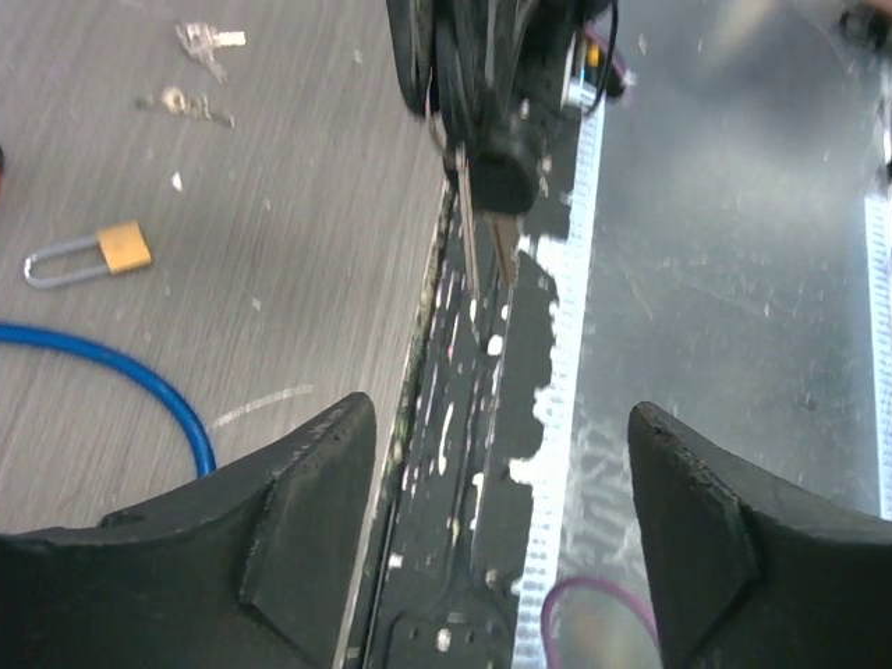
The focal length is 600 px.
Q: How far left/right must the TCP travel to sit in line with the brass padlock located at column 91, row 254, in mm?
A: 278mm to the left
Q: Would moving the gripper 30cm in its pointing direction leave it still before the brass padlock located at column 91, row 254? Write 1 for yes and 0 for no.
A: 0
